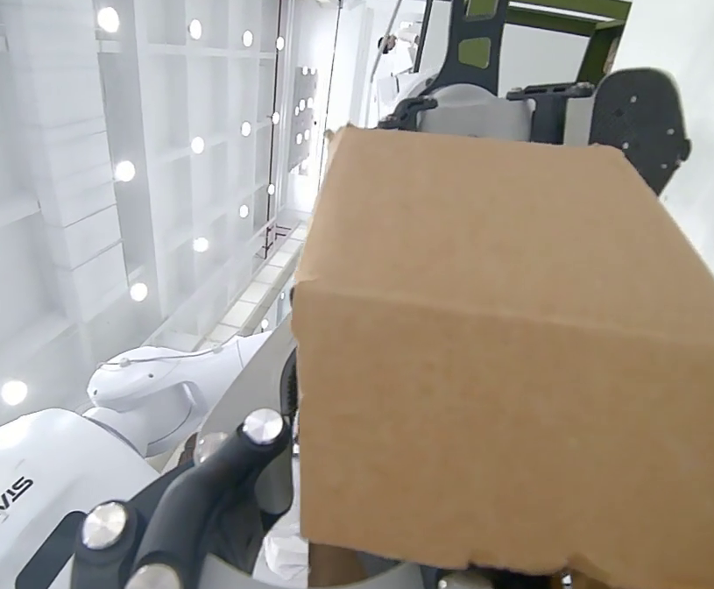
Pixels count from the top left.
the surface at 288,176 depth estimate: 7069 mm
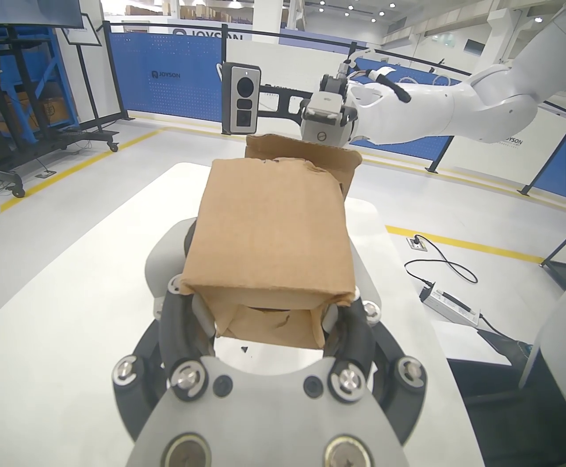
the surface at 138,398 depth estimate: 62 mm
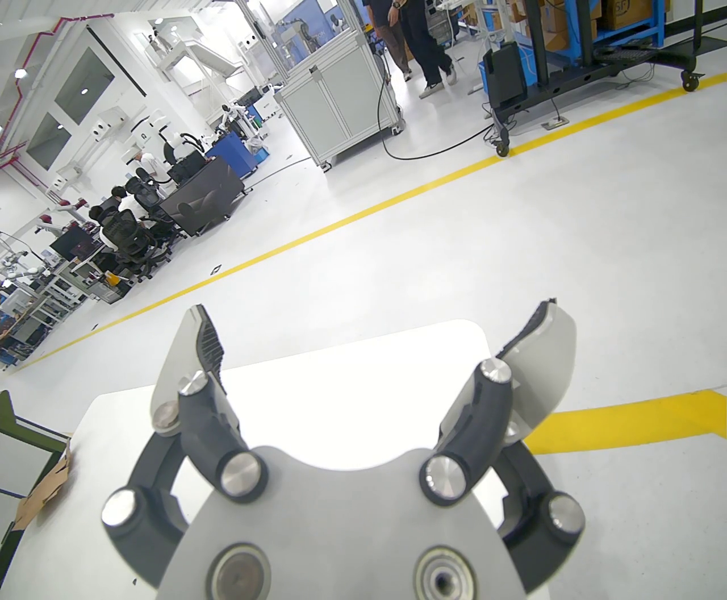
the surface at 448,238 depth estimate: 1308 mm
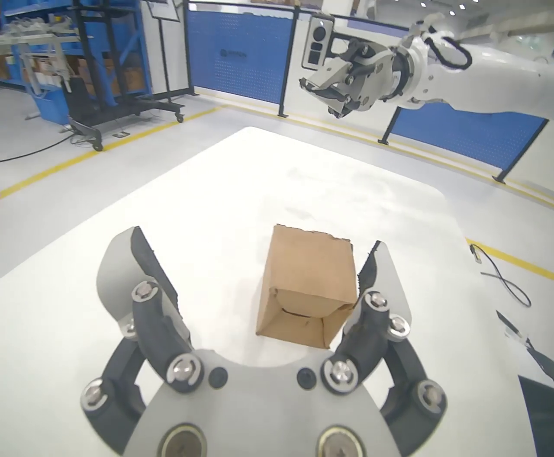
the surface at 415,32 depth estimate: 242 mm
